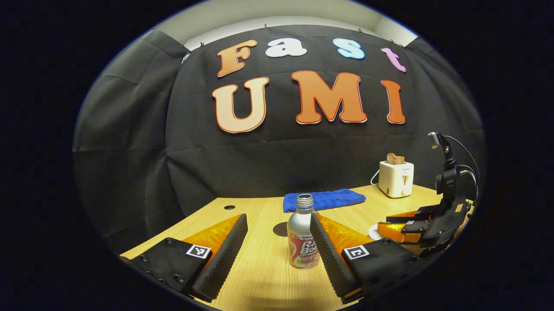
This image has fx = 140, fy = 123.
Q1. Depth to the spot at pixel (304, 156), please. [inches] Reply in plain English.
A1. The estimated depth of the spot at pixel (304, 156) from the camera is 24.1 inches.

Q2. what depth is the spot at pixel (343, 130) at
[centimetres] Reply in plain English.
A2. The camera sees the spot at pixel (343, 130) at a depth of 58.1 centimetres.

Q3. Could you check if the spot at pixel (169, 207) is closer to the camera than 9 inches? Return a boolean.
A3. False

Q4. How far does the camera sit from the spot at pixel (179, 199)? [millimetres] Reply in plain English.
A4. From where the picture was taken, the spot at pixel (179, 199) is about 654 millimetres away.

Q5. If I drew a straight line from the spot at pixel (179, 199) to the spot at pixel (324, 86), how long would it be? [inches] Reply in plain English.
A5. The real-world distance between the spot at pixel (179, 199) and the spot at pixel (324, 86) is approximately 41.6 inches.

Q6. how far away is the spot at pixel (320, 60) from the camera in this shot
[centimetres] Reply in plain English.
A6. The distance between the lens and the spot at pixel (320, 60) is 51.7 centimetres.

